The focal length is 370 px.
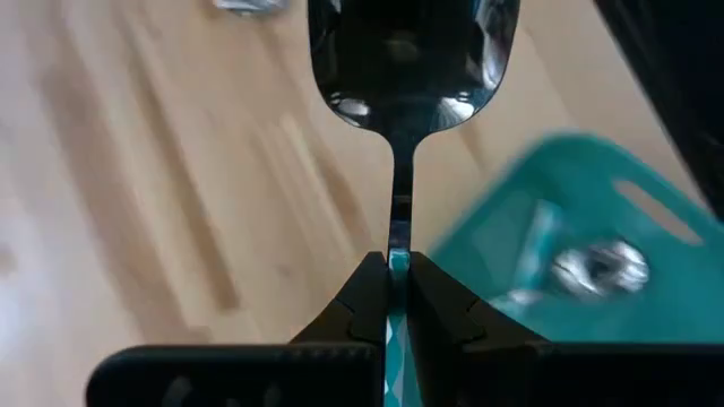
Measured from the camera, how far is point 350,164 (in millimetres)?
255

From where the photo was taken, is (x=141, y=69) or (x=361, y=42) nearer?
(x=361, y=42)

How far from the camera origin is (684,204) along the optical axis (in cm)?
23.2

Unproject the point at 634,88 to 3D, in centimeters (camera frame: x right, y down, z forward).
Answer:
(17.9, -7.9, 24.1)

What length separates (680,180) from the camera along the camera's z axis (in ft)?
0.768

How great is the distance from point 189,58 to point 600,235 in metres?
0.313

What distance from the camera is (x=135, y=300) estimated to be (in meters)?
0.264

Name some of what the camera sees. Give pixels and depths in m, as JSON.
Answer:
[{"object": "spoon", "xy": [398, 68], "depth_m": 0.092}]

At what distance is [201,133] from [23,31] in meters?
0.176

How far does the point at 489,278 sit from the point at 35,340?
1.083 ft

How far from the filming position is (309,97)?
26.2cm

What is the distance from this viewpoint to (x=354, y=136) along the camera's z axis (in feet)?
0.842

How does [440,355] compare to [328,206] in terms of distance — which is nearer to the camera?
[440,355]

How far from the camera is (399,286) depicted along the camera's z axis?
0.092m

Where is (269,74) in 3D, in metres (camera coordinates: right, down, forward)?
(-0.069, -0.097, 0.266)

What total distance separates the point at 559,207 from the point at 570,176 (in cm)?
2.2

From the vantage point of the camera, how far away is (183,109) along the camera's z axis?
0.271 m

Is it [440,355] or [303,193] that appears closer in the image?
[440,355]
